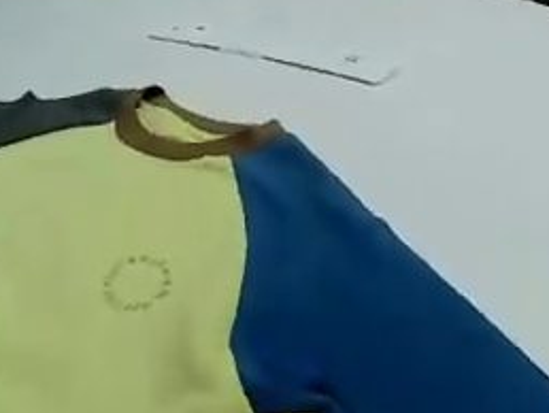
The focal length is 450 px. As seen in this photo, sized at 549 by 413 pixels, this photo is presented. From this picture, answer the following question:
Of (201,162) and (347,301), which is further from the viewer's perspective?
(201,162)

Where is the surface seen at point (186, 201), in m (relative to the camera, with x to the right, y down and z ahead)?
(-0.048, -0.003, 0.239)

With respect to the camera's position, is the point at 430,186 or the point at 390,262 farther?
the point at 430,186

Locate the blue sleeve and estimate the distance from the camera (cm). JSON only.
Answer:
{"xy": [403, 345], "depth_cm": 16.2}

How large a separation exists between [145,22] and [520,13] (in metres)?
0.55

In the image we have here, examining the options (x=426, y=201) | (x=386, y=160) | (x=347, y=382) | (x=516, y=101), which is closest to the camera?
(x=347, y=382)

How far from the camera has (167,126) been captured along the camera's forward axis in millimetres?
302

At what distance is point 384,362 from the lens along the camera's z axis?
15.7cm

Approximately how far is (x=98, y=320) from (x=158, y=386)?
0.04 m

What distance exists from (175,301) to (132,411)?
52mm

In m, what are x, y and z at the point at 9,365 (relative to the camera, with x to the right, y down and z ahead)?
(-0.116, 0.064, 0.159)

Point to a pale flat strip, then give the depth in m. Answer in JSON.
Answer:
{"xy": [275, 50], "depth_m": 0.424}

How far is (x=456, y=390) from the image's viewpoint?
142 millimetres

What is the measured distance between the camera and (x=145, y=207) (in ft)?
0.77

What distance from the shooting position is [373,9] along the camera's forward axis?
539 millimetres

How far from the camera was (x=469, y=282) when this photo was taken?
19.5cm

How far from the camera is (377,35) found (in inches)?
17.89

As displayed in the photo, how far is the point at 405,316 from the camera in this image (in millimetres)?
173

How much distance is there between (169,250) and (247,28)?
1.149ft
